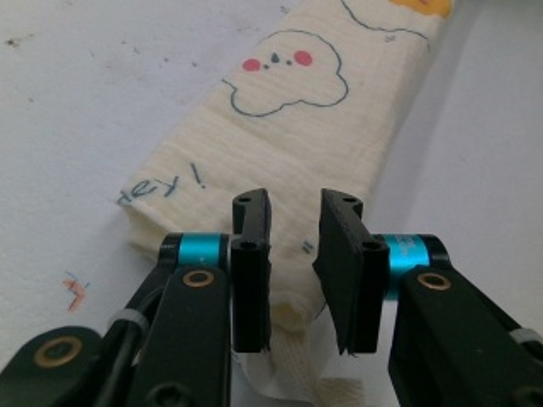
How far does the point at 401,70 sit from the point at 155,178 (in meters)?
0.121

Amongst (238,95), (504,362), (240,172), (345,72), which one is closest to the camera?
(504,362)

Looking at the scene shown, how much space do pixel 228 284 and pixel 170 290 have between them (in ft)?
0.035

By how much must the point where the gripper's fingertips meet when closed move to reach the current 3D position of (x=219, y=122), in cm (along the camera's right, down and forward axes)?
(-2.4, -3.6, 1.7)

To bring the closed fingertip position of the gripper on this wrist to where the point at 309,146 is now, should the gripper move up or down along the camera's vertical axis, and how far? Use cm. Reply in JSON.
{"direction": "up", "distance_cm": 2.8}

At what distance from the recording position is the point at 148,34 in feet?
0.626

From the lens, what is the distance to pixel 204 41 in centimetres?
19.4

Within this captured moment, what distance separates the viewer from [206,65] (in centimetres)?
18.3

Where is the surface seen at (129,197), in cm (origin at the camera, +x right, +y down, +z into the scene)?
(-3.9, -0.2, 10.1)

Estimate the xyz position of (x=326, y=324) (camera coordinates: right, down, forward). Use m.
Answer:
(0.015, 0.034, 0.104)

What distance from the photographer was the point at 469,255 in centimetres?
14.4

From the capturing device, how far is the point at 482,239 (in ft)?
0.489

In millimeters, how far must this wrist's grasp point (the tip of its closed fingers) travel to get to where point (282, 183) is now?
15

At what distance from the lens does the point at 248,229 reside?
80 millimetres

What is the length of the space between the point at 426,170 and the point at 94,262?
0.458 ft

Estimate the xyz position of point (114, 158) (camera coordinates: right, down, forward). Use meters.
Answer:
(-0.063, -0.018, 0.146)

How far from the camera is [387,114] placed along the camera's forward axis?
0.151 m

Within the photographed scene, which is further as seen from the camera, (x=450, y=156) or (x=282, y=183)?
(x=450, y=156)

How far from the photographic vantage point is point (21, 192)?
0.434 feet

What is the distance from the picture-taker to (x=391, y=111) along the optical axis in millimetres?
153

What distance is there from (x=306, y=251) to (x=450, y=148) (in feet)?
0.354

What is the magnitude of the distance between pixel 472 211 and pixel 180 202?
0.122 m

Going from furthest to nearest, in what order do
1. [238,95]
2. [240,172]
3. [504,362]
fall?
[238,95] → [240,172] → [504,362]

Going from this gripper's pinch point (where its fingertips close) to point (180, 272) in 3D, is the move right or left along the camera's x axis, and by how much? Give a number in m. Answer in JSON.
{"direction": "left", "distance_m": 0.023}

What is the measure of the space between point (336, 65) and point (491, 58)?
0.118 metres

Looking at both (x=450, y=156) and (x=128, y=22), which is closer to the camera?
(x=450, y=156)

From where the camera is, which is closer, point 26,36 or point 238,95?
point 238,95
